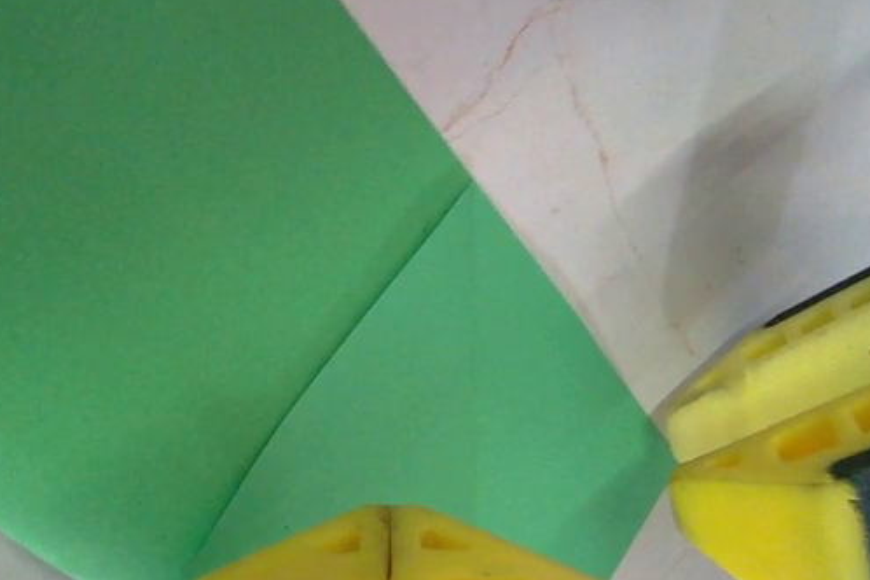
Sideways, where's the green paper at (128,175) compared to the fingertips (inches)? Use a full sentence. For the fingers to line up with the green paper at (128,175), the hand should shift 1.6 inches to the left.
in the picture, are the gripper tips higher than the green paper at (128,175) No.
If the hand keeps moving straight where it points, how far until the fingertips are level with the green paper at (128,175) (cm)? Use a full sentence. Moving straight along its axis, the tool tip reaches the level of the green paper at (128,175) after 3.3 centimetres.
